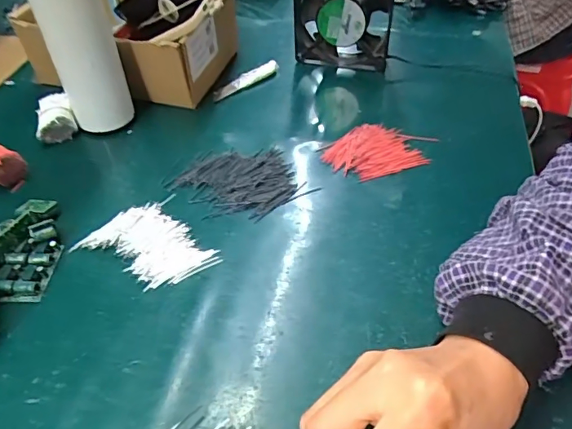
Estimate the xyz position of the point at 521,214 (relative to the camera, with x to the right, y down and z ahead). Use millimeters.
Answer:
(160, 0, 313)

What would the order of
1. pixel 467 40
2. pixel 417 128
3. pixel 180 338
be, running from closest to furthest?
pixel 180 338, pixel 417 128, pixel 467 40

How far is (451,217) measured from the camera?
40.9cm

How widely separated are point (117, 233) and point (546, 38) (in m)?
1.014

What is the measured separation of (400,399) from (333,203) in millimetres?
234

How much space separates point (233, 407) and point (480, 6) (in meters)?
0.668

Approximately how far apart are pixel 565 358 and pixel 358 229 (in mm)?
182

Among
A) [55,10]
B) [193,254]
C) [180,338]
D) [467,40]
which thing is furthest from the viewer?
[467,40]

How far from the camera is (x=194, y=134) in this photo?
0.504m

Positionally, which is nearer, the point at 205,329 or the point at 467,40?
the point at 205,329

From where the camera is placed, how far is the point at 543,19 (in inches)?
38.61

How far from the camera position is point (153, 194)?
448 mm

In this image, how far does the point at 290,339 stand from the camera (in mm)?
333

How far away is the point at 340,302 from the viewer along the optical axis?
35.5cm

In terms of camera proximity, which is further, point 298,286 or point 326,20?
point 326,20

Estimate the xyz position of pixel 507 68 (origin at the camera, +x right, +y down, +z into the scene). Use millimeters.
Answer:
(278, -184, 578)

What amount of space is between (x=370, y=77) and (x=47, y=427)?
1.671 ft

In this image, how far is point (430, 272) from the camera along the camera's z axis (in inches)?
14.52

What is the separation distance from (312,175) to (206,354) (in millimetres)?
203

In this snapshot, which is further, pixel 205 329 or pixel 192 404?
pixel 205 329

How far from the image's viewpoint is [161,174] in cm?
46.8

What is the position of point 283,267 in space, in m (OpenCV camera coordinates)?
(-0.002, 0.043, 0.378)

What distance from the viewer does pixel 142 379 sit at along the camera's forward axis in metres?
0.317
